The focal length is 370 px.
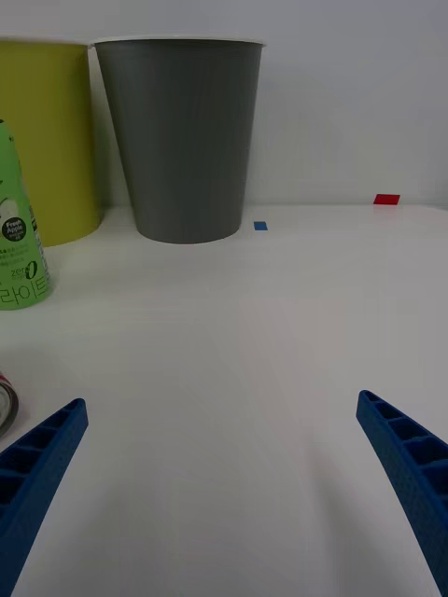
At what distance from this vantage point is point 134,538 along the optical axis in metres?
0.178

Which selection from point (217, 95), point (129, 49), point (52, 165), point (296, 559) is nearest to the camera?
point (296, 559)

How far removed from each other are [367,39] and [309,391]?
0.533 metres

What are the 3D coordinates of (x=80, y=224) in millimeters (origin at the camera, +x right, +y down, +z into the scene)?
(-196, -104, 504)

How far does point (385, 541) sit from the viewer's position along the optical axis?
178 mm

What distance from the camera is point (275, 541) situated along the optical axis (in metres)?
0.178

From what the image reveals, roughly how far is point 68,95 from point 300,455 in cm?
44.7

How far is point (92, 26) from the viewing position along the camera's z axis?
492 millimetres

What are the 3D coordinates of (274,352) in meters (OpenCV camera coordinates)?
(0.043, 0.044, 0.302)

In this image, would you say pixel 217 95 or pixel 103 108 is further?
pixel 103 108

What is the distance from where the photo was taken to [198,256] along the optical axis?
0.460m

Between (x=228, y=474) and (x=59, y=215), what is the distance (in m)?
0.399

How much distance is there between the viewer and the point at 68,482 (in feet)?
0.666

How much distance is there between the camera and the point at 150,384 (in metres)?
0.269

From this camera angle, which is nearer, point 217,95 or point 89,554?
point 89,554

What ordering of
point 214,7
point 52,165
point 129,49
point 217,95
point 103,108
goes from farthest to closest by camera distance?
point 103,108
point 214,7
point 52,165
point 217,95
point 129,49

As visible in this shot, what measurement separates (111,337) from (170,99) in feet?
0.852

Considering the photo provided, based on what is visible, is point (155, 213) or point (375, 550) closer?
point (375, 550)

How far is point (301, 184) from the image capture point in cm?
63.4

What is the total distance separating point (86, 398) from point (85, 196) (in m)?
0.333

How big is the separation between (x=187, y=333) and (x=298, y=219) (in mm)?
337

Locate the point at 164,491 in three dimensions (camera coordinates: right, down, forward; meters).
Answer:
(-0.032, 0.105, 0.199)

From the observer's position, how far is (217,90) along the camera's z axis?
392 millimetres
